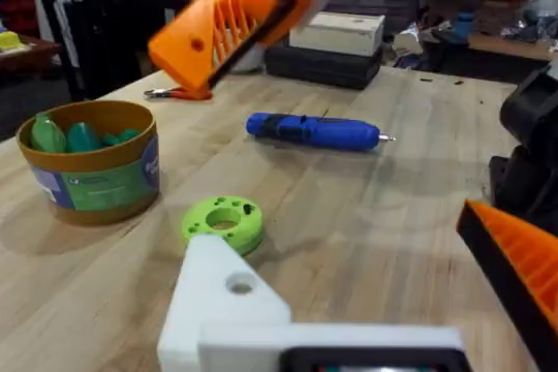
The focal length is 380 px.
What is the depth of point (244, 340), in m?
0.102
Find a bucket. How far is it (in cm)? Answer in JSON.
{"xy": [100, 182], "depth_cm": 38.7}
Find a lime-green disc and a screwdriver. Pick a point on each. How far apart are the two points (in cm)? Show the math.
Lime-green disc: pixel (226, 216), depth ≈ 42.7 cm
Screwdriver: pixel (316, 130), depth ≈ 56.2 cm
Offset in the image plane ≈ 16.3 cm
Depth offset = 56.2 - 42.7 = 13.5 cm
Total distance = √(offset in the image plane² + depth offset²) = √(16.3² + 13.5²) = 21.2 cm
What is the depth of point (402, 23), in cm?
175.9
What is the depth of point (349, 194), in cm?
48.6
